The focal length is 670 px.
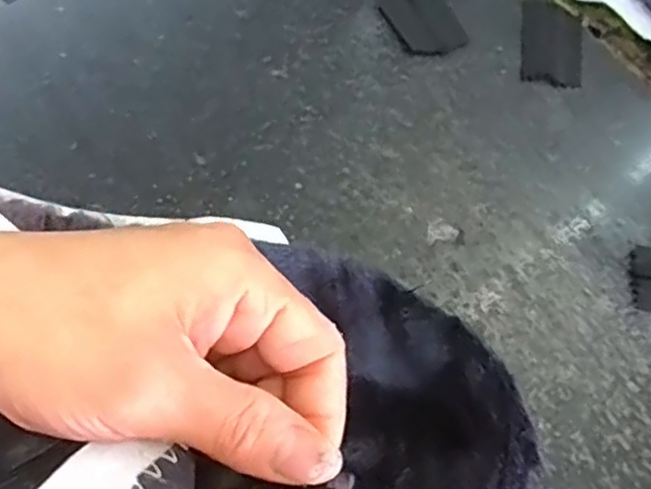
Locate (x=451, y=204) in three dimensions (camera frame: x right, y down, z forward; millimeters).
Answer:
(57, -18, 304)

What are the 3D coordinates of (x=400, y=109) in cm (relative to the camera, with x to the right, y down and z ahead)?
(3.5, -6.2, 31.6)

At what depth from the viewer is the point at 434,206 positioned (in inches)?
11.93

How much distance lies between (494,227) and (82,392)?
0.207m

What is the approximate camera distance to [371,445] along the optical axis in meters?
0.245

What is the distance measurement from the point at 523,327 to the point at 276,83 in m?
0.157

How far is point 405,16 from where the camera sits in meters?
0.328

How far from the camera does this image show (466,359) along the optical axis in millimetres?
259

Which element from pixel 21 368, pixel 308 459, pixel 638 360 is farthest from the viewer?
pixel 638 360

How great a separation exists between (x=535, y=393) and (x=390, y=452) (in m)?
0.075

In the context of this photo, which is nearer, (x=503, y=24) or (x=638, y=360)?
(x=638, y=360)

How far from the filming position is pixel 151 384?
0.481 ft

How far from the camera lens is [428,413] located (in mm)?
250

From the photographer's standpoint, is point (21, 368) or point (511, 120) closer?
point (21, 368)

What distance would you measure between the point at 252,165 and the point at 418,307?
0.335 ft

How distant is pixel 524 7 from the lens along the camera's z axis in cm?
33.1

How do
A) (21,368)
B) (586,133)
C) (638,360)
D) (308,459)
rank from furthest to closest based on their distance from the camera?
(586,133) > (638,360) > (308,459) > (21,368)

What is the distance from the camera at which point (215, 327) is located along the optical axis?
0.165 m

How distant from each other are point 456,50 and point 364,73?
0.151 feet

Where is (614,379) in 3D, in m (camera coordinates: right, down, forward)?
(0.122, 0.057, 0.282)

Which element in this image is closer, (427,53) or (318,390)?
(318,390)

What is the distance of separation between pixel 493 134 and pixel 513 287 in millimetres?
73

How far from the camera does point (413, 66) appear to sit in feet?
1.056
